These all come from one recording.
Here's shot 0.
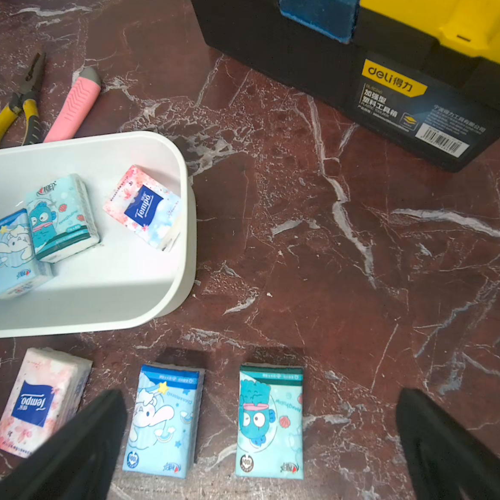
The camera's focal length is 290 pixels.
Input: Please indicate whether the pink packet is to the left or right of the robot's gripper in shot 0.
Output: left
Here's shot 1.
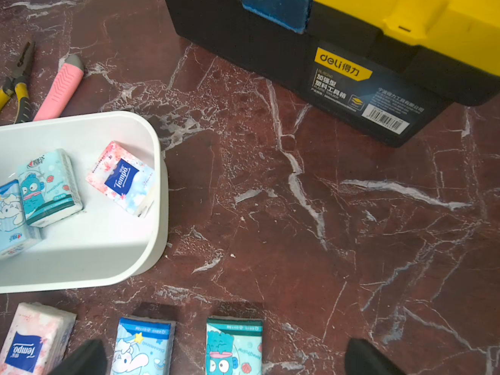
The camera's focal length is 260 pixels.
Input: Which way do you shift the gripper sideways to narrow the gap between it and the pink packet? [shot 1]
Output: left
